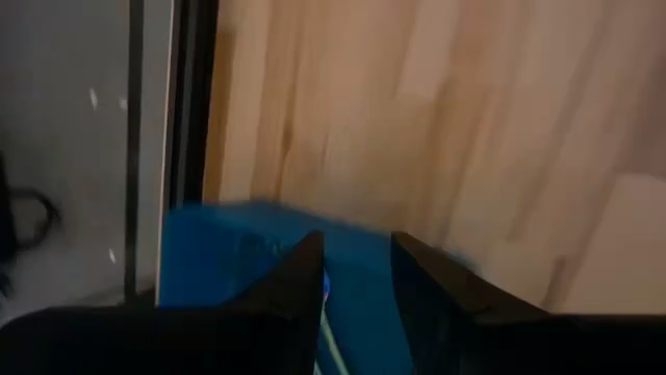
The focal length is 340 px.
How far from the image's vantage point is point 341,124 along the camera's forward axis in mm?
213

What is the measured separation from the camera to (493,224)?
19.3 centimetres

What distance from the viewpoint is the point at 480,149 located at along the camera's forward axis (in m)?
0.19

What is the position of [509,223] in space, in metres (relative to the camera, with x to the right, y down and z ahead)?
(0.099, 0.019, 0.190)

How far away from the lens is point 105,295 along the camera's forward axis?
1.64 meters

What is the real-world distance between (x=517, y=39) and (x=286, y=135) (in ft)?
0.47

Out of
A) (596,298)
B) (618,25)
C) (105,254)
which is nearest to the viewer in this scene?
(618,25)

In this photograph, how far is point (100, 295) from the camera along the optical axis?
1.65 metres

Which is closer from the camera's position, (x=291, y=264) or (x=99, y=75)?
(x=291, y=264)

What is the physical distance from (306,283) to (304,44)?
18.2 cm

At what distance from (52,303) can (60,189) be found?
26.79 inches

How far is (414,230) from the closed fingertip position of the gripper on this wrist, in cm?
10.8

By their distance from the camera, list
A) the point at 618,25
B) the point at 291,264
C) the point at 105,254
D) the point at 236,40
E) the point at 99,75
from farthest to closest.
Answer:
the point at 105,254
the point at 99,75
the point at 236,40
the point at 618,25
the point at 291,264

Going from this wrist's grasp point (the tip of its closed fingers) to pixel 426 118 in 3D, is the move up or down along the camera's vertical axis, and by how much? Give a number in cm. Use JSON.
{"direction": "up", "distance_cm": 6.1}

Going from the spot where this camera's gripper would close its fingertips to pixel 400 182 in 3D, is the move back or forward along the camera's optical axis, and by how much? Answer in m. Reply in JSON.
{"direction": "forward", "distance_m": 0.098}

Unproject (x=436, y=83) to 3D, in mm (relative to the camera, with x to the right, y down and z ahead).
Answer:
(57, -60, 190)

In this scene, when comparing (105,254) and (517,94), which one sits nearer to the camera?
(517,94)

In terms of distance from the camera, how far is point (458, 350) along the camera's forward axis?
6.4 cm

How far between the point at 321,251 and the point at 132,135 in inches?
61.76

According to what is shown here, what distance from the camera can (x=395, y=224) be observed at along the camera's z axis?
213 mm

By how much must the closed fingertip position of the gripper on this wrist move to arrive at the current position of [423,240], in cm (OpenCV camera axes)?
(4.4, 1.1, 10.0)

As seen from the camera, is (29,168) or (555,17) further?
(29,168)

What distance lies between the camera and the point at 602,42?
0.16 meters

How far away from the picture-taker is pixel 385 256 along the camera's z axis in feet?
0.58

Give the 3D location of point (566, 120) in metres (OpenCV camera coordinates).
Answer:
(0.119, -0.036, 0.172)

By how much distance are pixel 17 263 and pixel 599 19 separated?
2560mm

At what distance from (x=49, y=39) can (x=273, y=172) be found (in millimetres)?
1823
